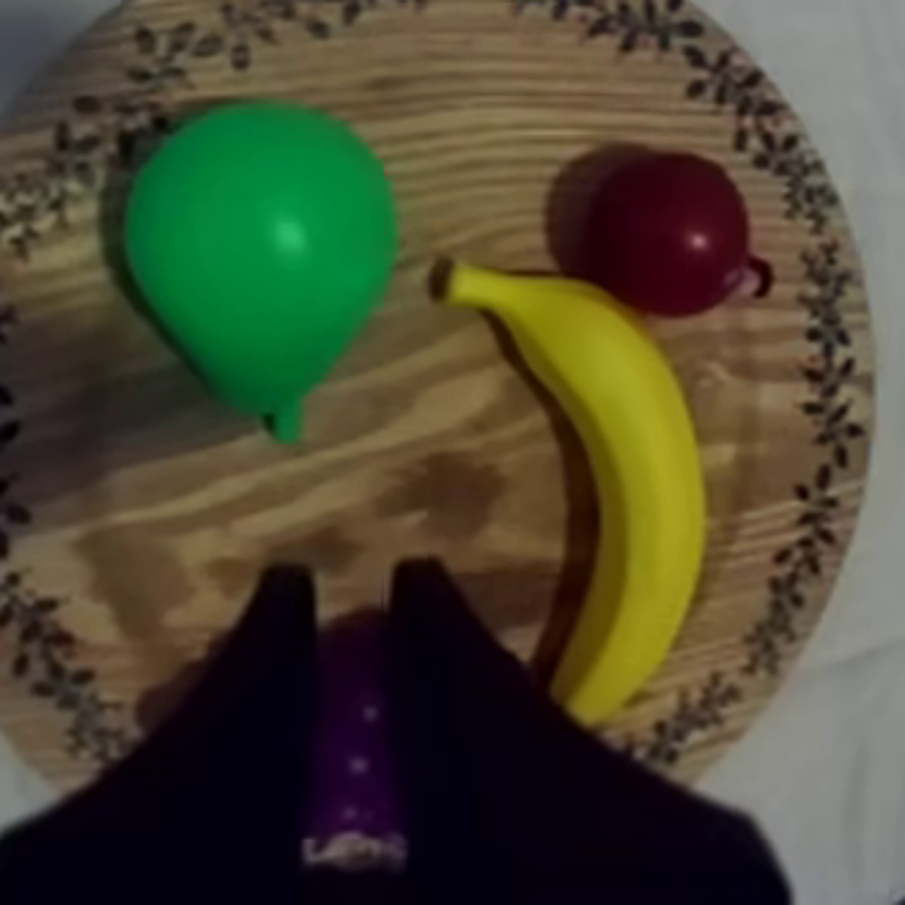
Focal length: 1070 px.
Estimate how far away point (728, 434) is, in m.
0.353
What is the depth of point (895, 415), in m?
0.373
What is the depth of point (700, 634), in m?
0.360
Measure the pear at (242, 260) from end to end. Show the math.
Real size ≈ 7.5 cm
Endpoints: (184, 358), (330, 116)
Size in the image = √((330 − 184)² + (358 − 116)²) = 283 px
